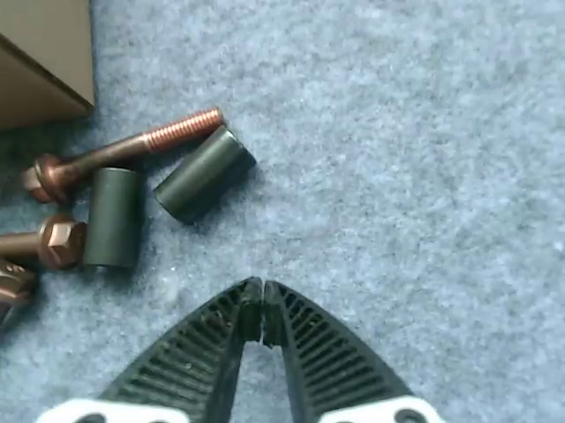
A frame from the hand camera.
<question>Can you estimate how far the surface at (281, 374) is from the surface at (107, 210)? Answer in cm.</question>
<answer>It comes to 8.0 centimetres.</answer>
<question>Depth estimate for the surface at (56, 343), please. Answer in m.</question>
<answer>It's about 0.145 metres away.</answer>
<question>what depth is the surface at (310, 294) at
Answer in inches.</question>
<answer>Around 5.4 inches.</answer>
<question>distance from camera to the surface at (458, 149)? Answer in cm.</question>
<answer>Looks like 13.9 centimetres.</answer>
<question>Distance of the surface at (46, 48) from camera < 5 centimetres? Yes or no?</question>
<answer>no</answer>
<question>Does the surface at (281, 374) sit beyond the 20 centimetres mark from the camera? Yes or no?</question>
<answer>no</answer>
